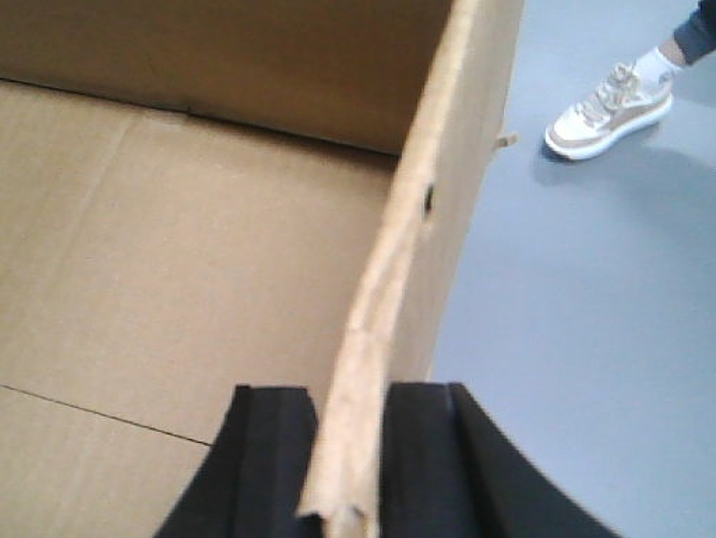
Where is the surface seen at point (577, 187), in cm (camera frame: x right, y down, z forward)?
(43.5, -16.2, 138.2)

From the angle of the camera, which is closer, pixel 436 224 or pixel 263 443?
pixel 263 443

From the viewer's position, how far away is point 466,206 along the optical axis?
27.9cm

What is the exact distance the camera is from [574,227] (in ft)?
4.16

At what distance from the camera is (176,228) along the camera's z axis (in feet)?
1.03

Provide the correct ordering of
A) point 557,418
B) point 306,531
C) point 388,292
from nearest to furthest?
1. point 306,531
2. point 388,292
3. point 557,418

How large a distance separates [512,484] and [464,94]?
3.33 inches

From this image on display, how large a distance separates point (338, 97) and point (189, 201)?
0.09 metres

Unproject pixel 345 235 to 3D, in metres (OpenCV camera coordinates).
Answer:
(-0.006, -0.015, 0.313)

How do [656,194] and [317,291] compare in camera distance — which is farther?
[656,194]

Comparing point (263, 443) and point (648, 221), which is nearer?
point (263, 443)

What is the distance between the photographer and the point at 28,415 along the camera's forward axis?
285mm

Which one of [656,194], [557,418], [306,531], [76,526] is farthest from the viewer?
[656,194]

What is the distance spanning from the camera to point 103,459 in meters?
0.28

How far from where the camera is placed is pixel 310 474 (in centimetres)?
8.6

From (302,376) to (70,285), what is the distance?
11.3 centimetres

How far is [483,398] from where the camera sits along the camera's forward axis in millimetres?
1259

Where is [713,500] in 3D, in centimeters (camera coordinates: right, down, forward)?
(55.9, 36.4, 112.3)

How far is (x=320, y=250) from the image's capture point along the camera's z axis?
30.8cm

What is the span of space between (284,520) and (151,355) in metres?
0.23

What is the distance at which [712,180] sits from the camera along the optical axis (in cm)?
142.5

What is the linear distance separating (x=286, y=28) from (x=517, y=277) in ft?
3.69

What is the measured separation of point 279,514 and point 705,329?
1247 millimetres
